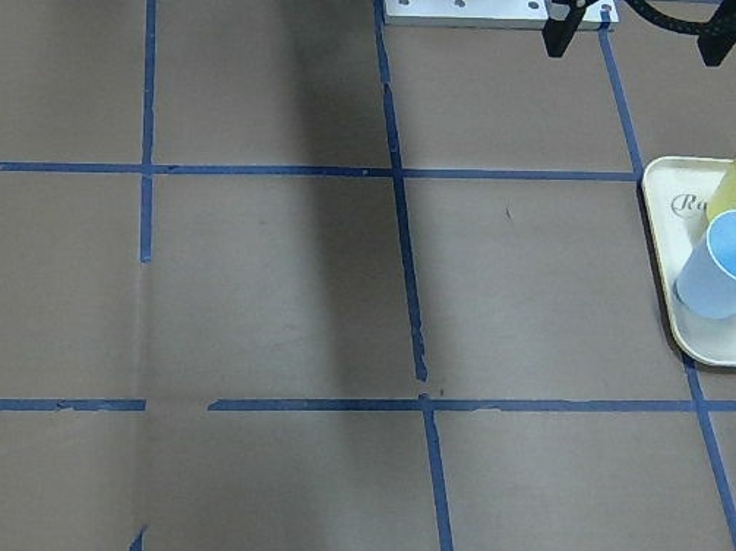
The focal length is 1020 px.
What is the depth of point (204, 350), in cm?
87.8
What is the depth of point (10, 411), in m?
0.840
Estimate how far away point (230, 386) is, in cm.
86.3
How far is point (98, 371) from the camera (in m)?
0.863
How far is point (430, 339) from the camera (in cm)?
89.4
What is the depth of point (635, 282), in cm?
93.6
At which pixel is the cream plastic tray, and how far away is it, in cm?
(679, 193), 98.1 cm
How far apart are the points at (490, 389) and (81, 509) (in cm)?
35.8
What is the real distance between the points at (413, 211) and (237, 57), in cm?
24.5
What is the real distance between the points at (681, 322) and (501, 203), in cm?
19.0
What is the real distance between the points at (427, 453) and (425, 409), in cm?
4.1
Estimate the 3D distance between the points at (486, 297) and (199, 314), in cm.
25.8
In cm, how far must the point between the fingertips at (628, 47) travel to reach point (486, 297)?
37.4
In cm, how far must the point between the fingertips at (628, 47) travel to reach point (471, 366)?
37.4
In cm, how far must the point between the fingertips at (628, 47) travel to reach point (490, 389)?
37.7
